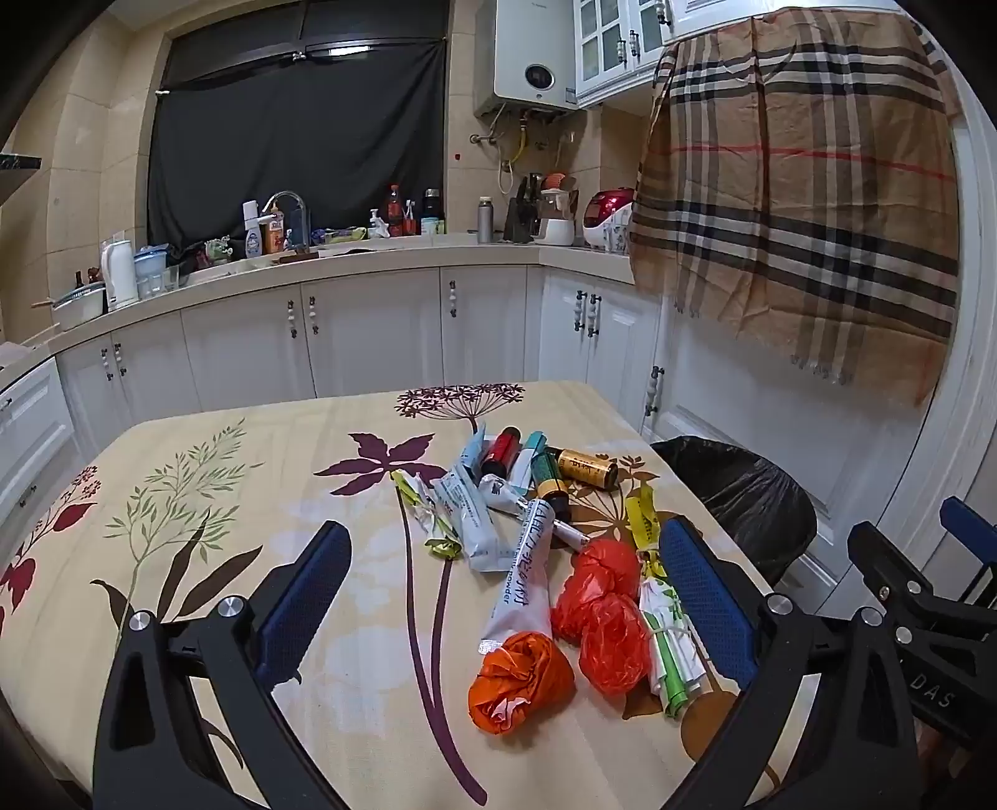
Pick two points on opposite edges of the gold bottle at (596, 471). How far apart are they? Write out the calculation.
Real span ≈ 5.6 cm
Opposite edges: (557, 461), (618, 477)
Span in the image = √((618 − 557)² + (477 − 461)²) = 63 px
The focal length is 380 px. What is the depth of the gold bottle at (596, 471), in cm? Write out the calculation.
Distance from the camera = focal length × real span / span in the image = 380 × 5.6 / 63 = 33.8 cm
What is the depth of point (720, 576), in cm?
7.9
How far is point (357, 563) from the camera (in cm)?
24.7
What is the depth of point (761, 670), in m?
0.047
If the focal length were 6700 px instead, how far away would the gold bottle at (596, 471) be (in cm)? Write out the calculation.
Distance from the camera = focal length × real span / span in the image = 6700 × 5.6 / 63 = 595.6 cm
